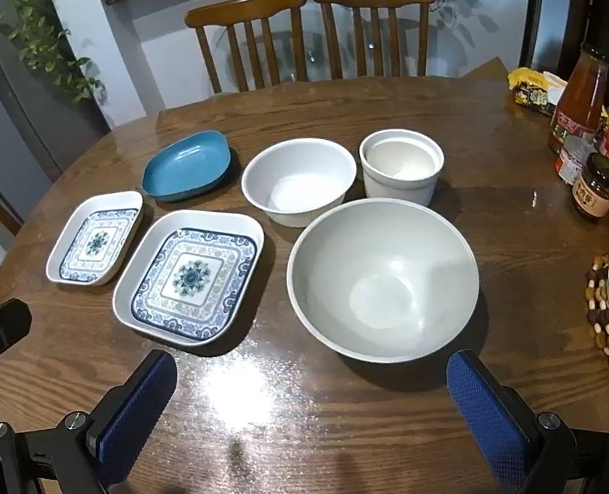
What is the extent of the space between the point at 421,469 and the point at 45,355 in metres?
0.405

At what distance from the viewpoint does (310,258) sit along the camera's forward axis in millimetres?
251

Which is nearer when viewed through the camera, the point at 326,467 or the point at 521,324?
the point at 326,467

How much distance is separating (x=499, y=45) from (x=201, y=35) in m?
1.259

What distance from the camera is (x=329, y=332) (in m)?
0.223

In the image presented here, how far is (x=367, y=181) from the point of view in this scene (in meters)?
0.310

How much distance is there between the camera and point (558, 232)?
0.282 meters

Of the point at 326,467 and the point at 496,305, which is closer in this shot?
the point at 326,467

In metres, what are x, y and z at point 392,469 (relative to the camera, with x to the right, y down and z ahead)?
(0.062, 0.158, 0.183)

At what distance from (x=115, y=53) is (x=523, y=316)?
1497 mm

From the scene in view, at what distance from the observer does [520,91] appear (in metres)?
0.431

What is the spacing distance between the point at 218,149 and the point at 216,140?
0.015 m

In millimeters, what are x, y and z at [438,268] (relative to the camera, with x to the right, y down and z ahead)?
(110, 17, 248)

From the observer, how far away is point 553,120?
0.336 metres

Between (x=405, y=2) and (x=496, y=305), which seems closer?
(x=496, y=305)

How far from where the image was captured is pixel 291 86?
548 millimetres

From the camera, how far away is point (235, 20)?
0.916 m

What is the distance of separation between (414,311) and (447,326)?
0.044 m

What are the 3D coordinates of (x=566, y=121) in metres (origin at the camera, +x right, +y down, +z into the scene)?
(0.360, -0.179, 0.309)

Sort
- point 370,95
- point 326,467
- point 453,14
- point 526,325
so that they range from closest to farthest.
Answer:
1. point 326,467
2. point 526,325
3. point 370,95
4. point 453,14

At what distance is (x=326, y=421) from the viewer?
0.702 feet

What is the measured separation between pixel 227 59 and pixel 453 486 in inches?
57.42

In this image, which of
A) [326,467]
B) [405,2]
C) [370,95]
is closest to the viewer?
[326,467]
